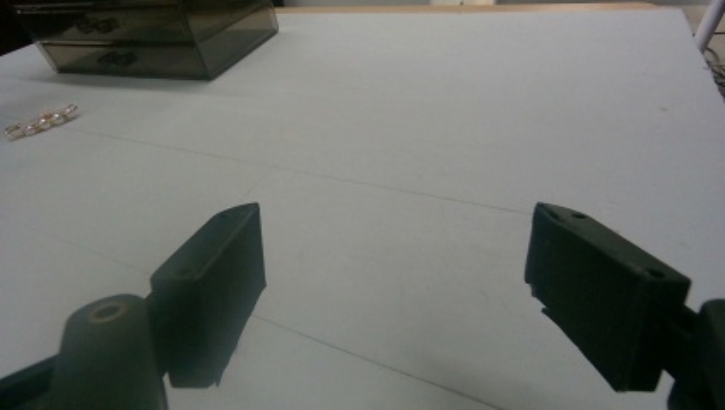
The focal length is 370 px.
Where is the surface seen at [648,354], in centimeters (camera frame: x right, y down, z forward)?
(5.2, 2.7, 6.7)

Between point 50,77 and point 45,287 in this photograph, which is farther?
point 50,77

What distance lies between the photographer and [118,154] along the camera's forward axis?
272mm

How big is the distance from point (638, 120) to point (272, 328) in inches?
9.46

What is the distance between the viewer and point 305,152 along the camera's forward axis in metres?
0.243

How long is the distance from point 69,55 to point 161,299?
47.7cm

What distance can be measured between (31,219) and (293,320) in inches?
7.64

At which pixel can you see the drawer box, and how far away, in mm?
(154, 33), 336 mm

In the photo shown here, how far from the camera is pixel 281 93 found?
0.313 meters

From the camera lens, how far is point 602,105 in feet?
0.792

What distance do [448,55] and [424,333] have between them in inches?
10.33

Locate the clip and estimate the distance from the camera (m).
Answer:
(40, 122), 0.319 m

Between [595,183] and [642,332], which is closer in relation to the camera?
[642,332]

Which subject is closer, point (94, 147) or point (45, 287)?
point (45, 287)

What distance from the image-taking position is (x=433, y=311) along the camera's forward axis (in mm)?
149

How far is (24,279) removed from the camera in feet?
0.623

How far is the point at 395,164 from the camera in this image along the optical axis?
22.2 centimetres

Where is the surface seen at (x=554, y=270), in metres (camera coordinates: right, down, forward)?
(0.046, 0.016, 0.088)

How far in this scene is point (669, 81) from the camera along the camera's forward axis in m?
0.252
